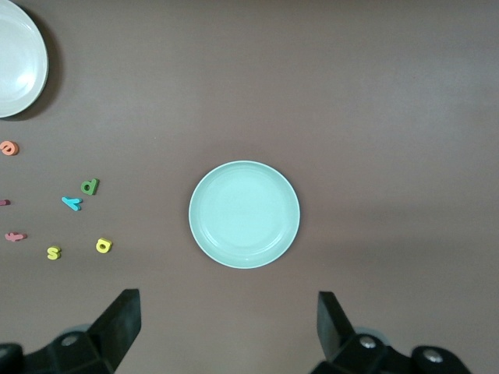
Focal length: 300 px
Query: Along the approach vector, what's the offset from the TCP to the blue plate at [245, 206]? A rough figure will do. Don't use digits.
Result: three hundred ninety-four millimetres
